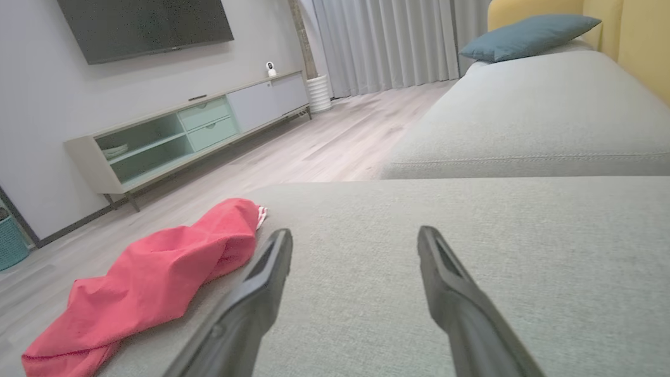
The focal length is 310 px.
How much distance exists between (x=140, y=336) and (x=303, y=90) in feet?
10.474

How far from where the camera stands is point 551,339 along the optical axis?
0.173 m

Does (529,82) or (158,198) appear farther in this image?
(158,198)

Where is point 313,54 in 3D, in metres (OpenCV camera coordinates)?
(-0.250, -1.594, 3.874)

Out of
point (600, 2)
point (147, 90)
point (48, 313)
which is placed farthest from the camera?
point (147, 90)

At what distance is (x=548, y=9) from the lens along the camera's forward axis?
86.56 inches

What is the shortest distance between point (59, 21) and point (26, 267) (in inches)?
55.91

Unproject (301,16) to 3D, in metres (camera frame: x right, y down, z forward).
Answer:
(-0.353, -1.844, 3.494)

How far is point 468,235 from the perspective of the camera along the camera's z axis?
28.7cm

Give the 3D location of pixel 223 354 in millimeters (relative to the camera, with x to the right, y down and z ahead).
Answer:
(-24, 36, 65)

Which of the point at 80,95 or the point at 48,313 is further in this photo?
the point at 80,95

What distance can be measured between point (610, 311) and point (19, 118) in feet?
8.226

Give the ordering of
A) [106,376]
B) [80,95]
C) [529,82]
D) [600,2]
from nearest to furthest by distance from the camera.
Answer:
[106,376], [529,82], [600,2], [80,95]

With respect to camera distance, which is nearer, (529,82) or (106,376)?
(106,376)

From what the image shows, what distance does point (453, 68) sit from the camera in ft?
11.497

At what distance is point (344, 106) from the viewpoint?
3638 millimetres

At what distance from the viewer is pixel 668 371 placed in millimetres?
138

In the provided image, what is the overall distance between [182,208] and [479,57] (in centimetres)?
179.8

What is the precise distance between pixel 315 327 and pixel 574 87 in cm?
83.9

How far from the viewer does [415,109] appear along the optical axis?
2.575m

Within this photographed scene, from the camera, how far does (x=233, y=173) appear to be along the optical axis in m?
2.189

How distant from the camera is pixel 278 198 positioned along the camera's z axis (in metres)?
0.541

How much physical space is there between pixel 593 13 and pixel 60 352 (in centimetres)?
230.0
